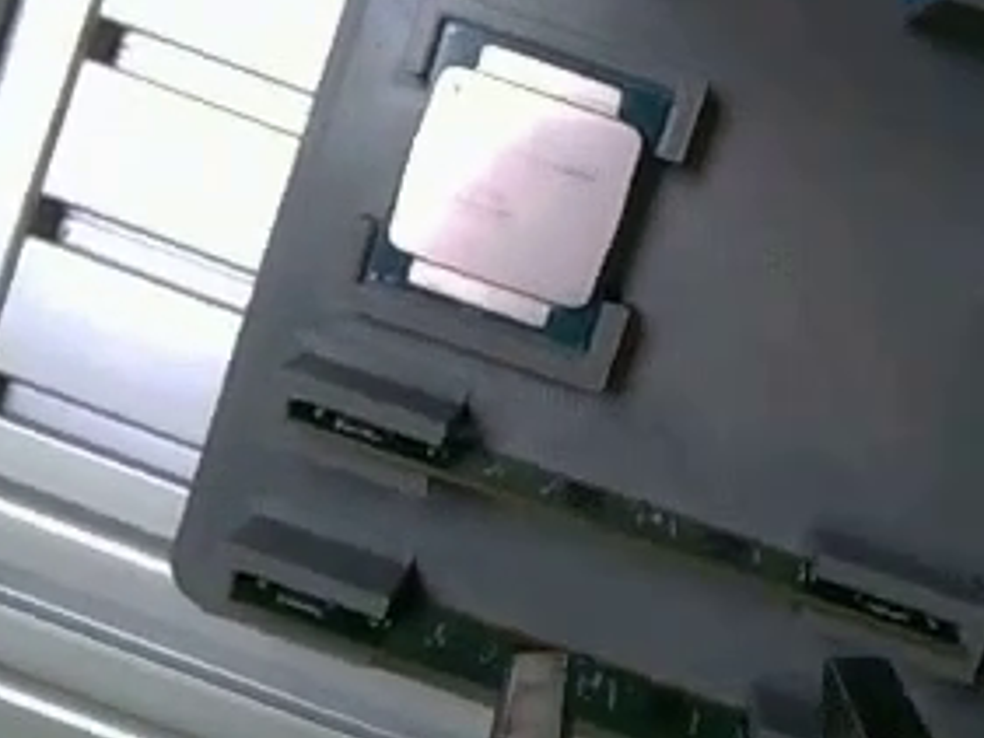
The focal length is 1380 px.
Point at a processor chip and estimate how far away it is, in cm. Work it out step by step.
Position in the image: (520, 173)
Edges: (478, 305), (546, 91)
Span in pixels = √((546 − 478)² + (305 − 91)²) = 225 px
Real span ≈ 4.3 cm
Depth = focal length × real span / span in pixels = 1380 × 4.3 / 225 = 26.4 cm
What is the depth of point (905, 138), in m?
0.274
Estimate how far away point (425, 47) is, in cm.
26.7
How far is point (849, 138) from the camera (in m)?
0.275
